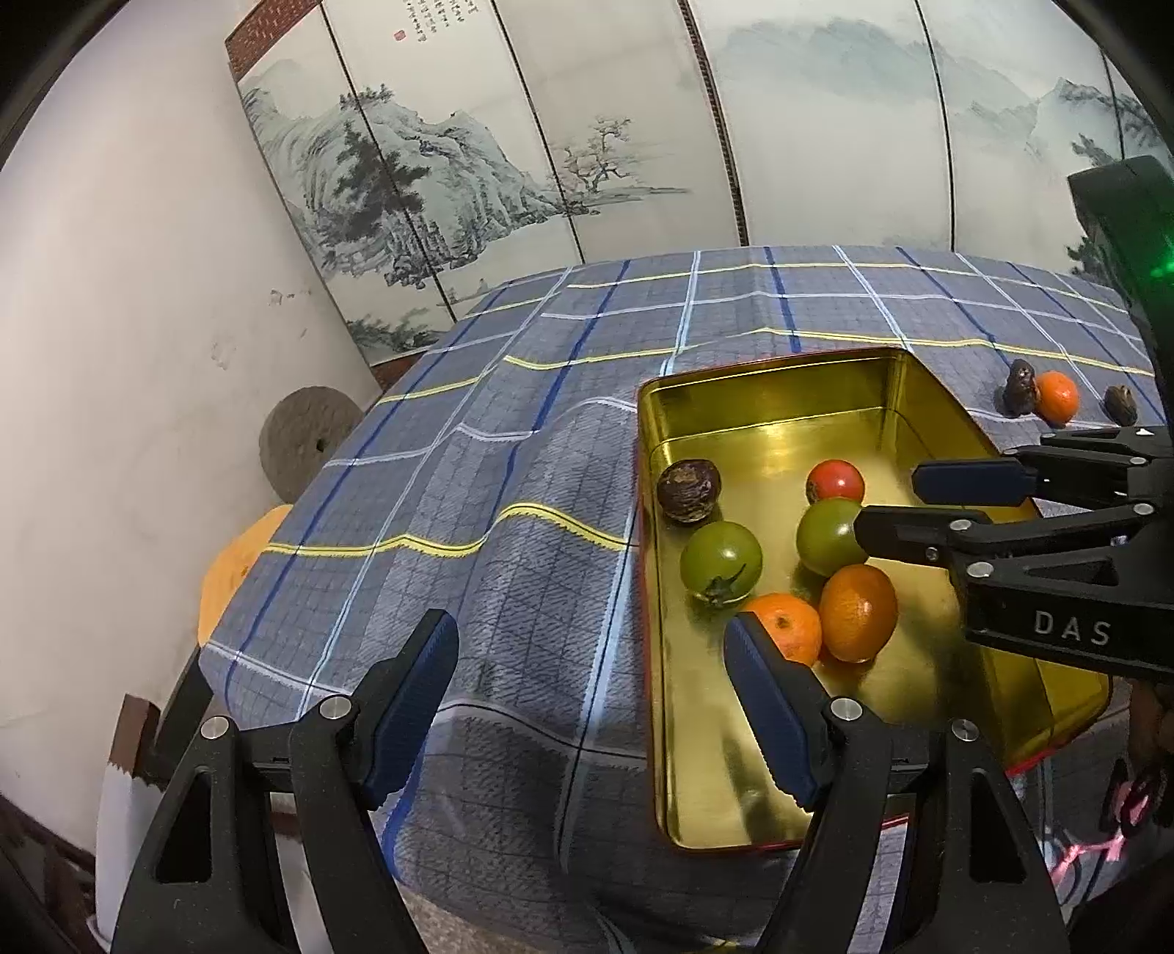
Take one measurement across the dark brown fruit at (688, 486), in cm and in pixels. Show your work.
Real size ≈ 3.4 cm
Edge pixels: (688, 459), (688, 523)
Apparent size = 523 - 459 = 64 px
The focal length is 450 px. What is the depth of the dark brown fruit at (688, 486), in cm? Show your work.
Depth = focal length × real size / apparent size = 450 × 3.4 / 64 = 23.9 cm
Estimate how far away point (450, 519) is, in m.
0.291
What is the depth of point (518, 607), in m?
0.195
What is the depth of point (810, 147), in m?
0.609
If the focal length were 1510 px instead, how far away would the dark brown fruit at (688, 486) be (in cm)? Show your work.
Depth = focal length × real size / apparent size = 1510 × 3.4 / 64 = 80.2 cm
